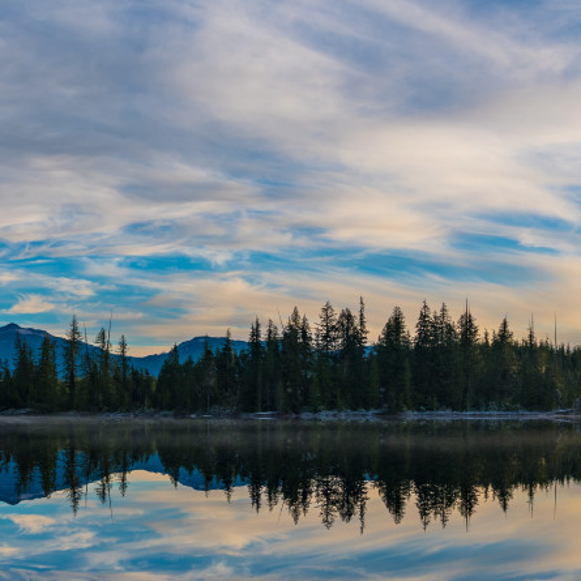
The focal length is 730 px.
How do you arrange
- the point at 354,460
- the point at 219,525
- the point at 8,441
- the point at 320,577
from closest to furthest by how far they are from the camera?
the point at 320,577
the point at 219,525
the point at 354,460
the point at 8,441

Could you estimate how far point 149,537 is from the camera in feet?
64.9

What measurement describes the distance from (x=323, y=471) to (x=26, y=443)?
3511cm

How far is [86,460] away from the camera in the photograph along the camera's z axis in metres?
45.3

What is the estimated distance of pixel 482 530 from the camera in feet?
65.1

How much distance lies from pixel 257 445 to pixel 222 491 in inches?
1096

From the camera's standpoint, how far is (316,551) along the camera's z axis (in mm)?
17557

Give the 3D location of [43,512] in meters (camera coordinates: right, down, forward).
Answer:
(-8.20, 7.42, 24.38)

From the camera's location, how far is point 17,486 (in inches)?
1252

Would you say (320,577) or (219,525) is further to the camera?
(219,525)

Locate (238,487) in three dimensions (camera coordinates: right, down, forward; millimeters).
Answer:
(-2207, 8390, 30673)

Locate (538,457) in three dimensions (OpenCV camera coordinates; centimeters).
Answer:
(1535, 1037, 4389)

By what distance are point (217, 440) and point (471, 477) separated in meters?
35.3

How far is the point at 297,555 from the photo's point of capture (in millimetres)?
17133

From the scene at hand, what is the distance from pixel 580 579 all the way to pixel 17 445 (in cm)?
5194

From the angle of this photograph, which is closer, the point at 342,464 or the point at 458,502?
the point at 458,502

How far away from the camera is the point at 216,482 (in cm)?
3288

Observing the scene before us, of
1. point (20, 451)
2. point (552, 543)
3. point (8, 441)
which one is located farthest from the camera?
point (8, 441)

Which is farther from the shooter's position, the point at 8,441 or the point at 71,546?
the point at 8,441

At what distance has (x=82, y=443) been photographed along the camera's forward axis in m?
62.9

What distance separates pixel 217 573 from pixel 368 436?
181 ft

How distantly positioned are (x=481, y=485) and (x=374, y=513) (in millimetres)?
8705

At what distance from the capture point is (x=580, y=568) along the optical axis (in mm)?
15469
